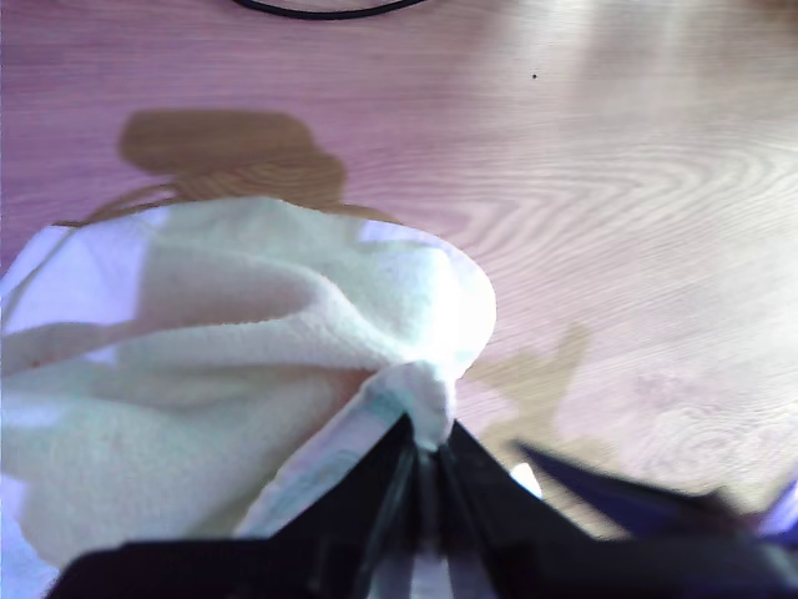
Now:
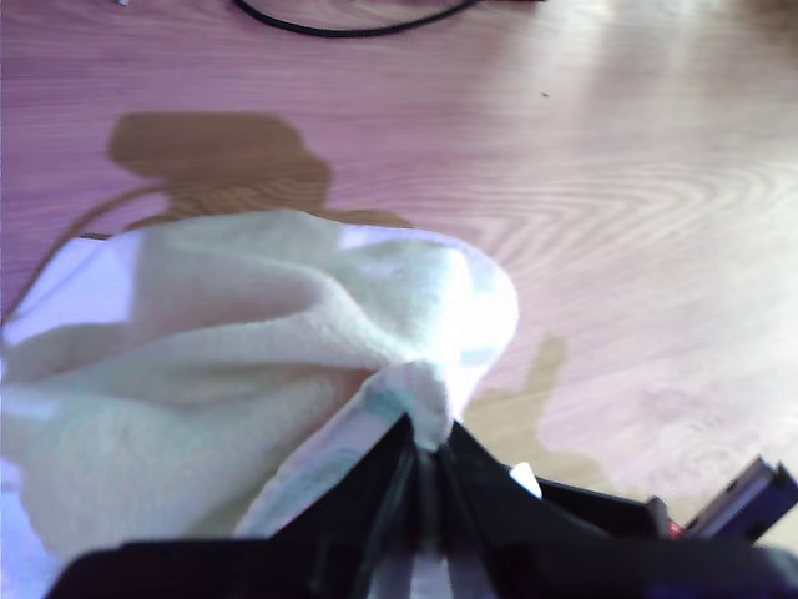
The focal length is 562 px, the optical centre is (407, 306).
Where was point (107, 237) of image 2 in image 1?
[81, 225]
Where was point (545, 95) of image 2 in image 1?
[534, 76]
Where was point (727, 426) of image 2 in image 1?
[725, 412]
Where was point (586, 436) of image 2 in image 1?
[580, 423]
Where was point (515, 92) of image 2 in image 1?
[504, 74]
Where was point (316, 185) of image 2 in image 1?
[299, 171]
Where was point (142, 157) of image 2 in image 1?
[121, 144]
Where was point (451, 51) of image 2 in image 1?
[438, 33]
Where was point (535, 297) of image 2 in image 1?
[526, 283]
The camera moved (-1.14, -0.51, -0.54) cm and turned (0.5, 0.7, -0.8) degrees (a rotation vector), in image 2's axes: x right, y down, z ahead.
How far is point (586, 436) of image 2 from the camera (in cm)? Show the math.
Same point in image 1: (580, 423)
Lens distortion: small
Without the rotation = (580, 423) rotated by (-0.5, -0.7, 0.8) degrees = (571, 430)
Shift in x = 571 - 586 = -15 px
Pixels from centre = 571 - 407 = 164 px
Depth = (focal length × move right - pixels from centre × move ahead) / shift = (562 × (-1.14) - 164 × (-0.54)) / (-15) = (-640.68 - (-88.56)) / (-15) = -552.12 / (-15) = 36.8 cm
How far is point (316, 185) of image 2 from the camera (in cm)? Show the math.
Same point in image 1: (299, 171)
Lens distortion: small
Without the rotation = (299, 171) rotated by (-0.5, -0.7, 0.8) degrees = (294, 174)
Shift in x = 294 - 316 = -22 px
Pixels from centre = 294 - 407 = -113 px
Depth = (focal length × move right - pixels from centre × move ahead) / shift = (562 × (-1.14) - (-113) × (-0.54)) / (-22) = (-640.68 - 61.02) / (-22) = -701.7 / (-22) = 31.9 cm
